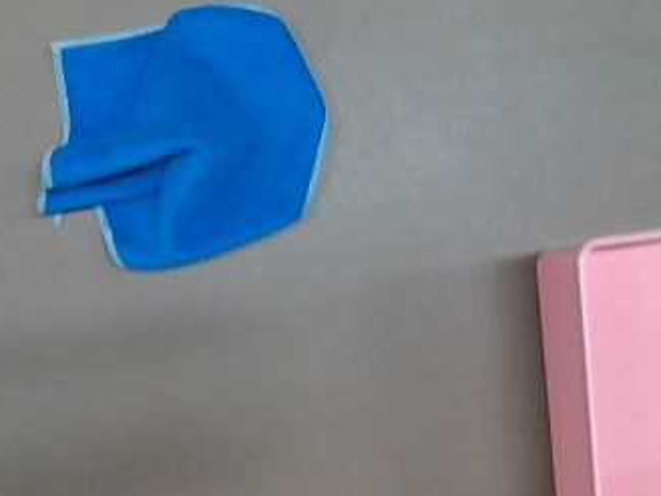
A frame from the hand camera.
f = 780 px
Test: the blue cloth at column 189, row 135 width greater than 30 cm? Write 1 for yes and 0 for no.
0
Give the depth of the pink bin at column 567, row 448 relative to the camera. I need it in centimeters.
59 cm
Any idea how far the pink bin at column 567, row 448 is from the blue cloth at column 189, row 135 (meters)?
0.37 m
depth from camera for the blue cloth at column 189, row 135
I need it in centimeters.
57 cm
